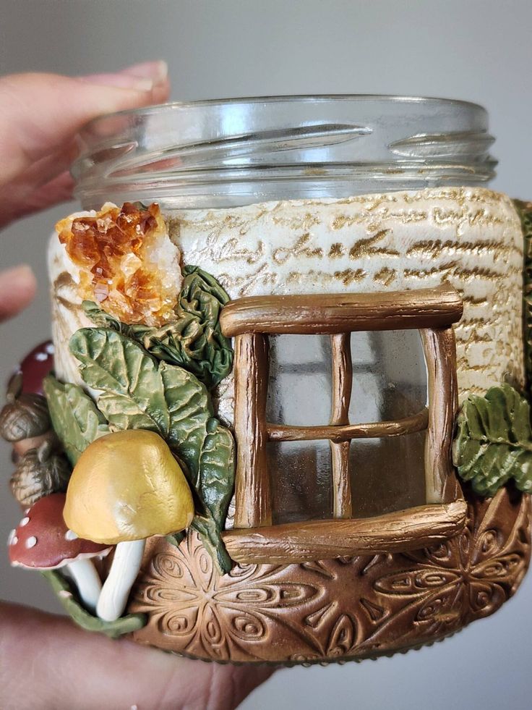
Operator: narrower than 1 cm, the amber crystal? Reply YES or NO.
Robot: NO.
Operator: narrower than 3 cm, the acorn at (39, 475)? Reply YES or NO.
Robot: YES.
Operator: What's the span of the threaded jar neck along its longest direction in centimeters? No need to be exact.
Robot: Roughly 7 cm.
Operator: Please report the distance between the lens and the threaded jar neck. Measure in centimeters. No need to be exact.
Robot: Roughly 20 cm.
